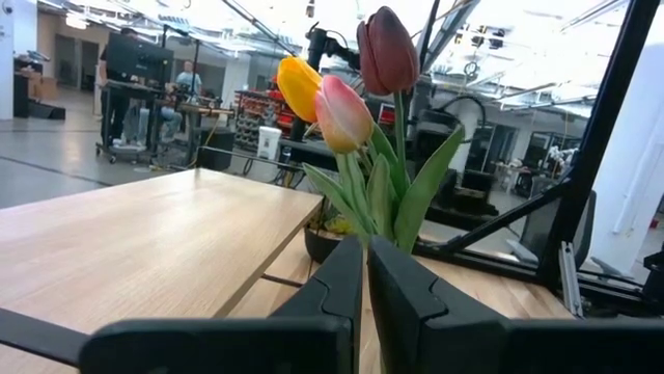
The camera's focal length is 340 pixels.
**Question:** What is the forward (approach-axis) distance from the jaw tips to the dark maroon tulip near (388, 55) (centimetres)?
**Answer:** approx. 9.7 centimetres

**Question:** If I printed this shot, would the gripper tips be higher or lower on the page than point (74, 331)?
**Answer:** higher

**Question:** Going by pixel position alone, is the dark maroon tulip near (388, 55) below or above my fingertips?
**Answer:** above

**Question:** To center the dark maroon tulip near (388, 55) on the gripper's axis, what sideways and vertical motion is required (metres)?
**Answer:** right by 0.018 metres, then up by 0.062 metres

